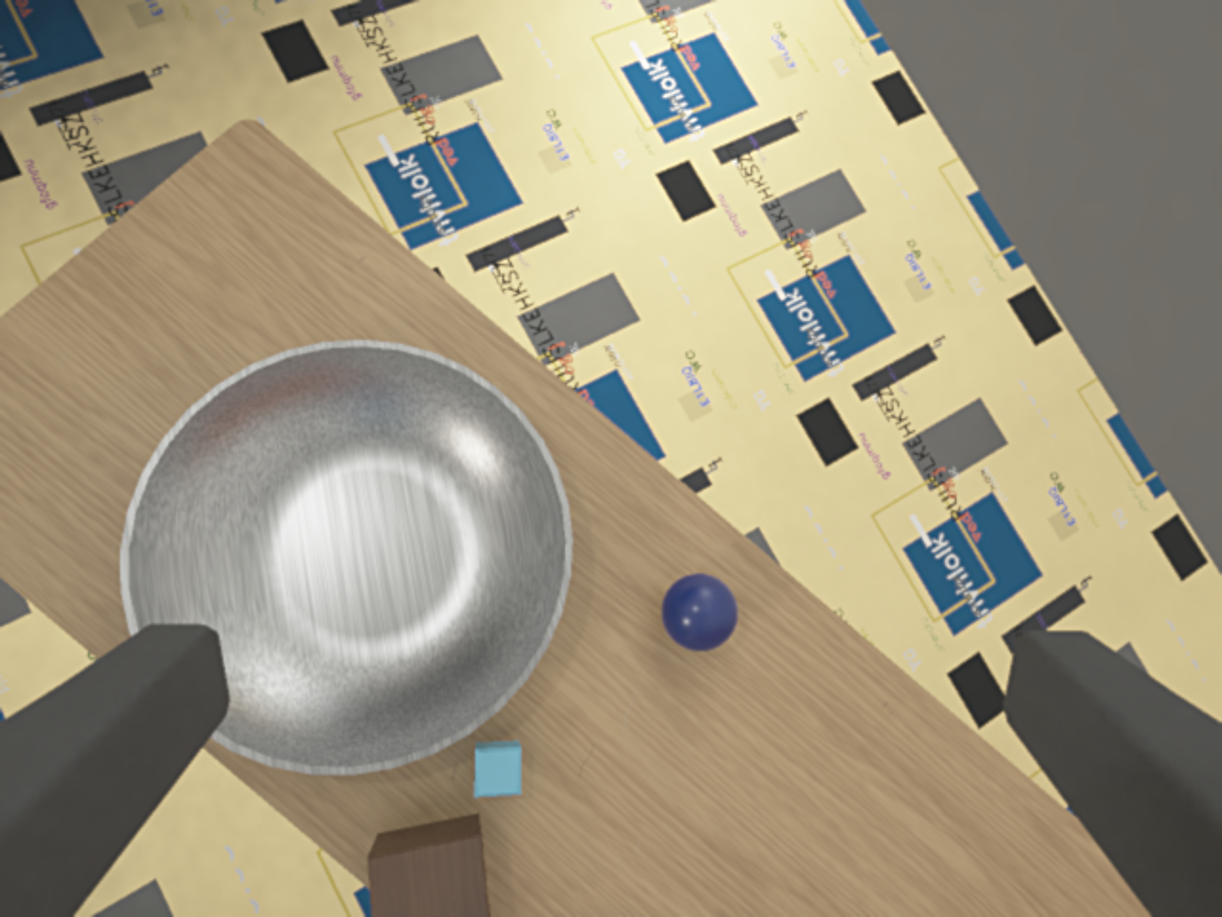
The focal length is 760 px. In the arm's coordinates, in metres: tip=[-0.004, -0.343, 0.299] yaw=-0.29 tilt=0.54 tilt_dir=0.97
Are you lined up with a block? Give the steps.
Block: pixel (430, 870)
Spot straight below the gripper: (507, 626)
Gap right in the picture ≈ -0.028 m
Gap up in the picture ≈ -0.094 m
Picture right, in the arm's axes = (cos(yaw), sin(yaw)) = (cos(-0.29), sin(-0.29)) = (0.958, -0.286)
Picture up, in the arm's axes = (-sin(yaw), cos(yaw)) = (0.286, 0.958)
Move = gap right * picture right + gap up * picture up = -0.028 * (0.958, -0.286) + (-0.094) * (0.286, 0.958) = (-0.054, -0.082) m
New position = tip + move = (-0.004, -0.343) + (-0.054, -0.082) = (-0.058, -0.425) m
Distance to move = sqrt((-0.054)^2 + (-0.082)^2) = 0.098 m
Lined up (within 0.02 m)? 0.098 >= 0.02, so no
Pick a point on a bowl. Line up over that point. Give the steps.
Bowl: pixel (354, 551)
Spot straight below the gripper: (507, 626)
Gap right in the picture ≈ -0.071 m
Gap up in the picture ≈ 0.034 m
Picture right, in the arm's axes = (cos(yaw), sin(yaw)) = (cos(-0.29), sin(-0.29)) = (0.958, -0.286)
Picture up, in the arm's axes = (-sin(yaw), cos(yaw)) = (0.286, 0.958)
Move = gap right * picture right + gap up * picture up = -0.071 * (0.958, -0.286) + 0.034 * (0.286, 0.958) = (-0.058, 0.053) m
New position = tip + move = (-0.004, -0.343) + (-0.058, 0.053) = (-0.062, -0.290) m
Distance to move = sqrt((-0.058)^2 + 0.053^2) = 0.079 m
Already lined up (within 0.02 m)? 0.079 >= 0.02, so no
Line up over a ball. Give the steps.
Ball: pixel (699, 612)
Spot straight below the gripper: (507, 626)
Gap right in the picture ≈ 0.085 m
Gap up in the picture ≈ 0.006 m
Picture right, in the arm's axes = (cos(yaw), sin(yaw)) = (cos(-0.29), sin(-0.29)) = (0.958, -0.286)
Picture up, in the arm's axes = (-sin(yaw), cos(yaw)) = (0.286, 0.958)
Move = gap right * picture right + gap up * picture up = 0.085 * (0.958, -0.286) + 0.006 * (0.286, 0.958) = (0.083, -0.019) m
New position = tip + move = (-0.004, -0.343) + (0.083, -0.019) = (0.079, -0.362) m
Distance to move = sqrt(0.083^2 + (-0.019)^2) = 0.085 m
Already lined up (within 0.02 m)? 0.085 >= 0.02, so no
